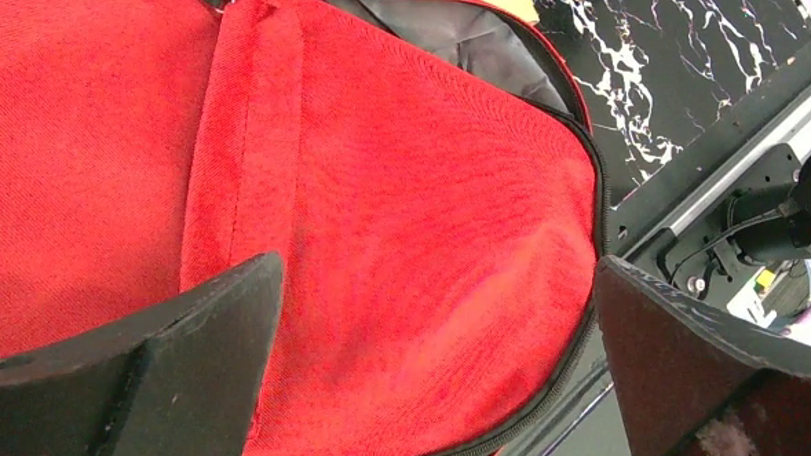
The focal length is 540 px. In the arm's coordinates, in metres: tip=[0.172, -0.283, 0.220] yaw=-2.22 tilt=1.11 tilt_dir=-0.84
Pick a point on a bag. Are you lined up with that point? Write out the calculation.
Bag: pixel (234, 83)
Spot straight below the gripper: (342, 287)
Error right in the image ≈ -0.059 m
Error up in the image ≈ 0.097 m
Image right, in the arm's axes = (cos(yaw), sin(yaw)) = (cos(-2.22), sin(-2.22)) = (-0.605, -0.797)
Image up, in the arm's axes = (-sin(yaw), cos(yaw)) = (0.797, -0.605)
Move = error right * image right + error up * image up = -0.059 * (-0.605, -0.797) + 0.097 * (0.797, -0.605) = (0.113, -0.012) m
Goal = tip + move = (0.172, -0.283) + (0.113, -0.012) = (0.285, -0.295) m
Length of the move = sqrt(0.113^2 + (-0.012)^2) = 0.114 m
Lined up (within 0.02 m)? 0.114 >= 0.02, so no
